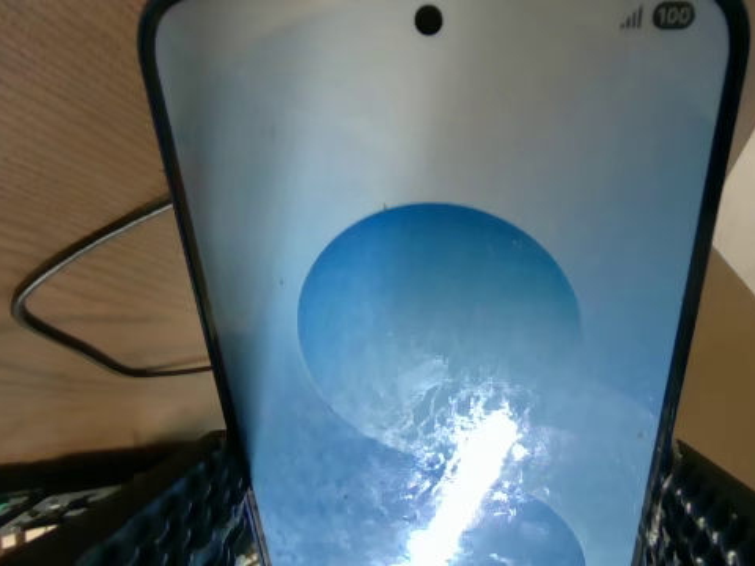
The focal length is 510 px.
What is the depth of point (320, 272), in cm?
7.5
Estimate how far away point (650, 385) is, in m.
0.080
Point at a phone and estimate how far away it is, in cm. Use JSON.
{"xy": [445, 158], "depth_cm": 6.8}
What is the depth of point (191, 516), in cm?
8.2
